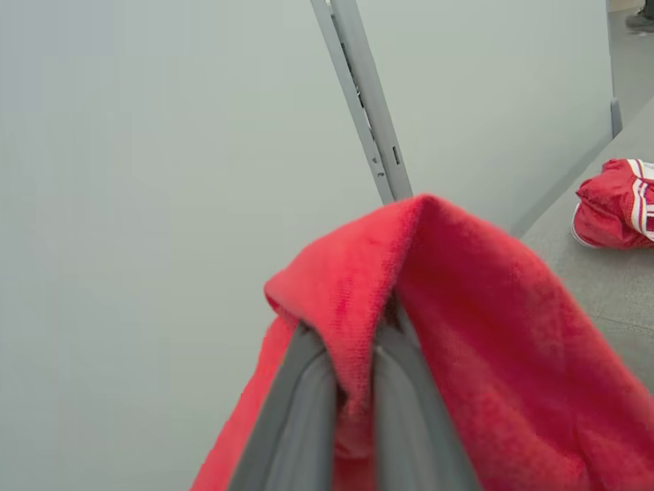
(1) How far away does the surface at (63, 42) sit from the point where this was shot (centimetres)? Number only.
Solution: 50
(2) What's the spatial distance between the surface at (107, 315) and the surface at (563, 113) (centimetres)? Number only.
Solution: 115
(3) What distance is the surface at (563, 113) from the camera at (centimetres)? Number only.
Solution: 111
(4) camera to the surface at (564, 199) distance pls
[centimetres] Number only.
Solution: 73
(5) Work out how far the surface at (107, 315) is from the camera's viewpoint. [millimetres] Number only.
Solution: 569
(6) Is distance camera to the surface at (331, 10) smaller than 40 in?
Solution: Yep.
